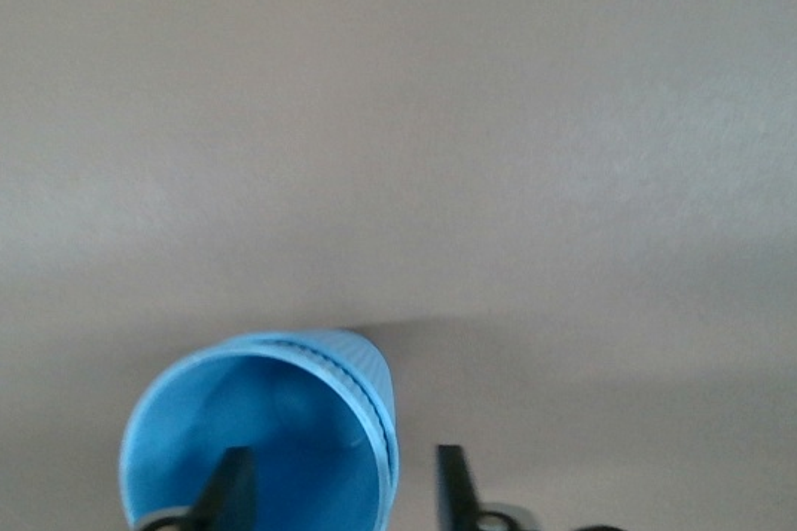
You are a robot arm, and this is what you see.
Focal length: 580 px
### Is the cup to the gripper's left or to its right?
Left

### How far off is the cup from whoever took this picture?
Approx. 271 mm

